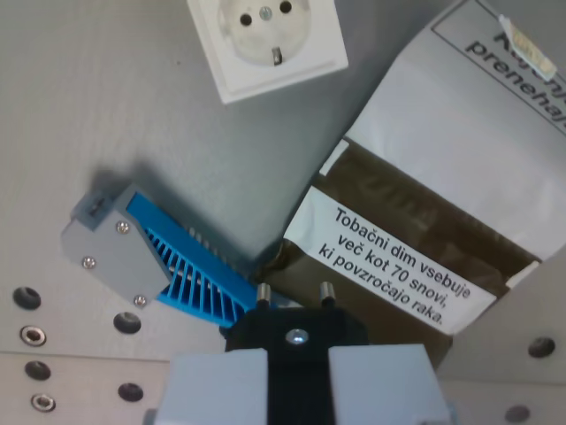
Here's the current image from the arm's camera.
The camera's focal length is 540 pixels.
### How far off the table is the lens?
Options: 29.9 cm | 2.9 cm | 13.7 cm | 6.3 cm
29.9 cm

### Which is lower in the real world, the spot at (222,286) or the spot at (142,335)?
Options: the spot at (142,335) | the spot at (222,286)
the spot at (142,335)

